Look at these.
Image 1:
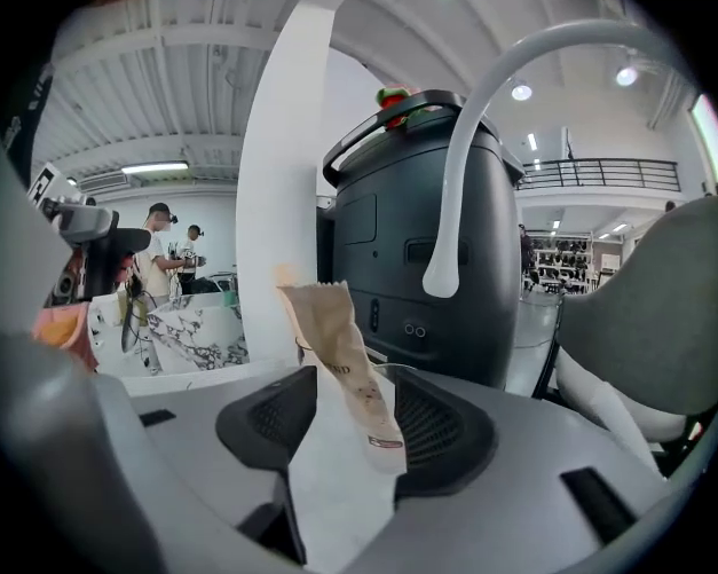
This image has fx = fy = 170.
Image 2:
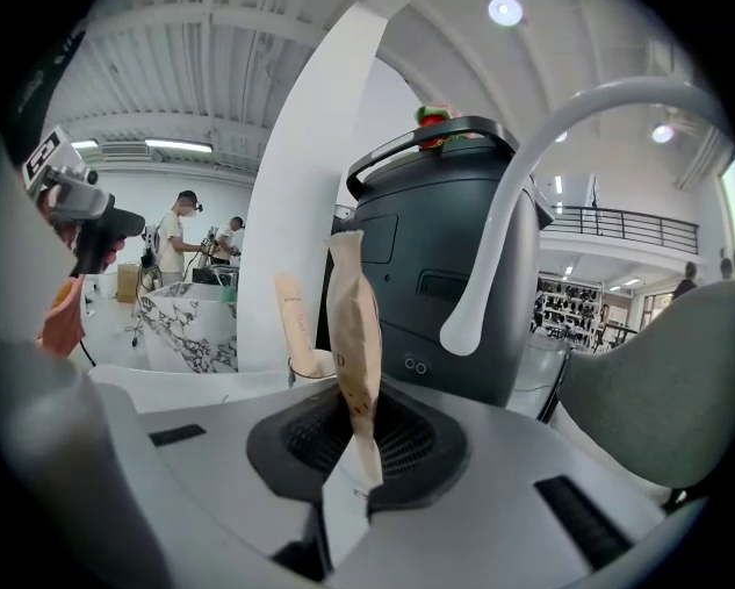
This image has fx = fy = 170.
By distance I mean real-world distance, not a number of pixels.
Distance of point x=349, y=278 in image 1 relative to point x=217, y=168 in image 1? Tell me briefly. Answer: ~4.251 meters
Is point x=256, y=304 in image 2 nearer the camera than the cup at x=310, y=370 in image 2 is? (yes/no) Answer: no
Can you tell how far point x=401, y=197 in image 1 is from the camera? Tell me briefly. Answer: Depth: 0.344 meters.
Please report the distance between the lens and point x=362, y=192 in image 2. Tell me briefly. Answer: Roughly 0.519 meters from the viewpoint.
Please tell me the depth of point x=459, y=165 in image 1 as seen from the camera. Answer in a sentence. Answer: That's 0.102 meters.
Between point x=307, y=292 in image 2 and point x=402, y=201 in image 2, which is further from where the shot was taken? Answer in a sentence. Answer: My answer is point x=307, y=292 in image 2.
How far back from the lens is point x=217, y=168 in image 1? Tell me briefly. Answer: About 2.512 meters.
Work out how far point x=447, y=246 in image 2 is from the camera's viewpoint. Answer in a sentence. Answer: It's 0.302 meters away.
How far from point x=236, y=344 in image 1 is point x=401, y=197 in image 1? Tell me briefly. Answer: Estimated: 0.882 meters.
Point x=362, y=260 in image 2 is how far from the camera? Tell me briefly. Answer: Around 0.475 meters.
